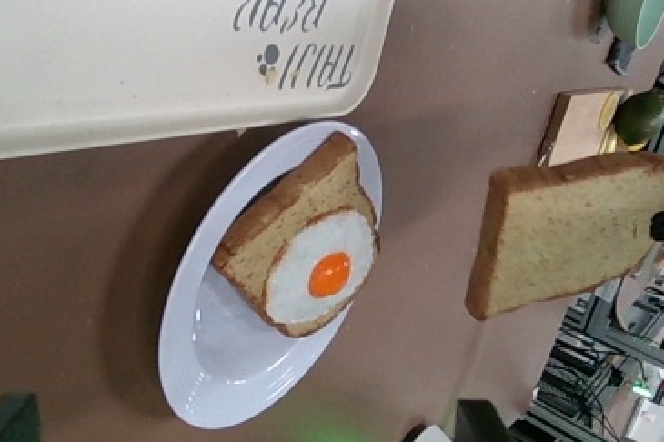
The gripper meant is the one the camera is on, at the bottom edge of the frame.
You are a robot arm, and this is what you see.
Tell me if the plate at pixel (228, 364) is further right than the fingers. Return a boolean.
False

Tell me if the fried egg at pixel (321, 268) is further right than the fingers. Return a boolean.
True

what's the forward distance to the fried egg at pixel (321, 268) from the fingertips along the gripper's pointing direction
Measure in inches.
Around 12.0 in

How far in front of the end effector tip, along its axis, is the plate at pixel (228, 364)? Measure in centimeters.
Around 30.0 cm

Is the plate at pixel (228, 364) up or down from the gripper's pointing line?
Down

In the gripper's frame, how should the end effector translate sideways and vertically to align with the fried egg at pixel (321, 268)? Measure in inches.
1.1 in to the right; 1.1 in down

